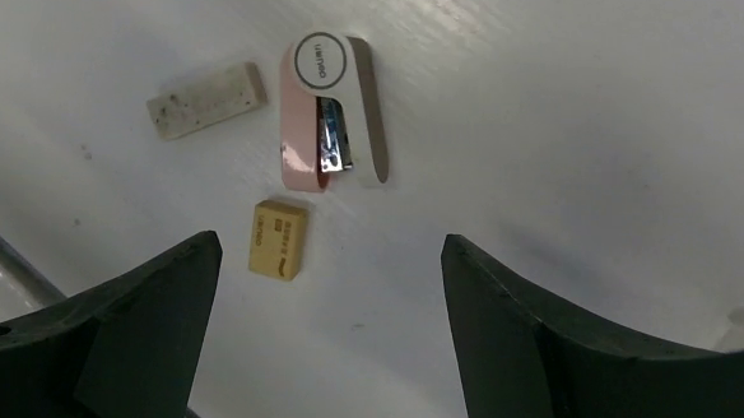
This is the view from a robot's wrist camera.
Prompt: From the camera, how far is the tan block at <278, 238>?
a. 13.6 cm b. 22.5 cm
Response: b

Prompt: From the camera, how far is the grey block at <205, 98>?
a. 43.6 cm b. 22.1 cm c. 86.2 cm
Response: b

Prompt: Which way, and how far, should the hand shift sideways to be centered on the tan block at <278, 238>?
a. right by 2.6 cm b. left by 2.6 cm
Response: b

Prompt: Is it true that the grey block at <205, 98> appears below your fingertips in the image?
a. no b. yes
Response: a

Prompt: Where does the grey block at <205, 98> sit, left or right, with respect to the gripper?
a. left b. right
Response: a

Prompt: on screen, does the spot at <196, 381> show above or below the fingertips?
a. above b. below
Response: b

